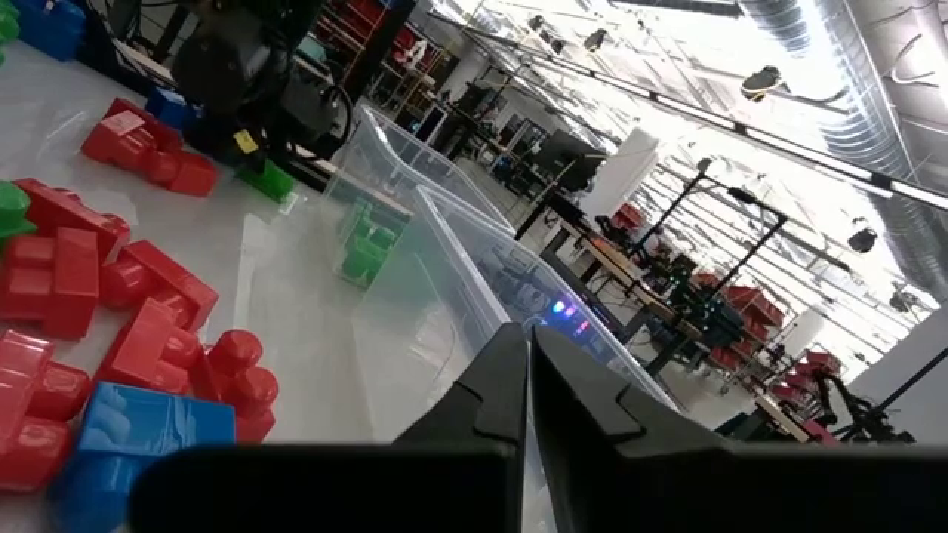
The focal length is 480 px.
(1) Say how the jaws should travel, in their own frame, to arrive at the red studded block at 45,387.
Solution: Left: 7.7 in, down: 2.6 in, forward: 3.1 in
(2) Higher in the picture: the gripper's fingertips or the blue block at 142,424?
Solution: The gripper's fingertips
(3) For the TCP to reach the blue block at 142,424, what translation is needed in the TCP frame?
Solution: Left: 6.2 in, down: 3.4 in, forward: 3.1 in
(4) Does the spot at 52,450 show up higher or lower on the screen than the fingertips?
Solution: Lower
